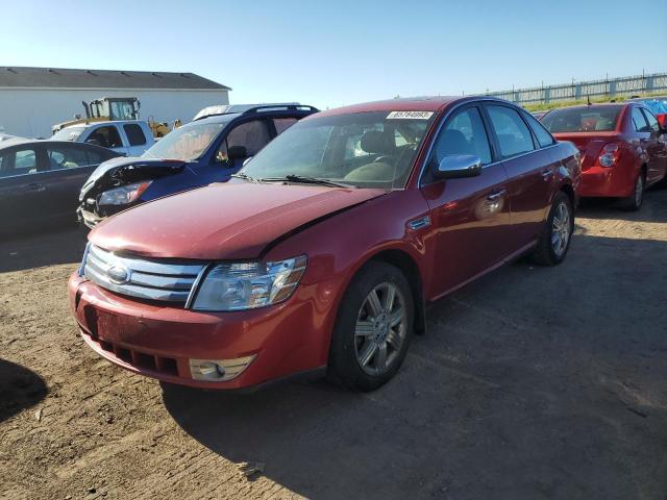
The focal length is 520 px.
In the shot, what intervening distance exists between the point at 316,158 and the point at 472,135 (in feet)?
4.14

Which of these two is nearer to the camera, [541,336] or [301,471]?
[301,471]

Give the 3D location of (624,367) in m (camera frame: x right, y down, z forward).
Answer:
(1.84, 0.74, 3.29)

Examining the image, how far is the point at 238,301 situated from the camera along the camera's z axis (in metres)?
2.48

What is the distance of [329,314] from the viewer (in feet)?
8.89

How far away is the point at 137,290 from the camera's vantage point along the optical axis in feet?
8.70

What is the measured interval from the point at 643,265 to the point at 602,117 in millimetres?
3469

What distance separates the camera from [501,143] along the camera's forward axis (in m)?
4.45

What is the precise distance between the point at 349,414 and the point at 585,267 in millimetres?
3593

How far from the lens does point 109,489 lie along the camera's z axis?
242 centimetres

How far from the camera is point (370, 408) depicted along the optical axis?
2953 millimetres

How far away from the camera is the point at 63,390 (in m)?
3.29

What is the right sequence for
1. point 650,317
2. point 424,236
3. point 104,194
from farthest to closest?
point 104,194 → point 650,317 → point 424,236

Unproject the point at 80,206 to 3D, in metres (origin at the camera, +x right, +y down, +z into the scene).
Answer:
(-3.07, -0.52, 6.34)

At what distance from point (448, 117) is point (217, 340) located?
2.42 metres

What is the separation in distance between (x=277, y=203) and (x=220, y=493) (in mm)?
1559

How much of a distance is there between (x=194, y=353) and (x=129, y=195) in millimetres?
3818

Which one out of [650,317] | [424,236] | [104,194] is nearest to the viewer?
[424,236]

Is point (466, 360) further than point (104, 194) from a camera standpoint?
No

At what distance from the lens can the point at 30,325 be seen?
4.40 m

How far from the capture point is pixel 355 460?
2531 mm

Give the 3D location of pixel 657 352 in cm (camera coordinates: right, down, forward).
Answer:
(214, 68, 346)

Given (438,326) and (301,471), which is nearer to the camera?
(301,471)
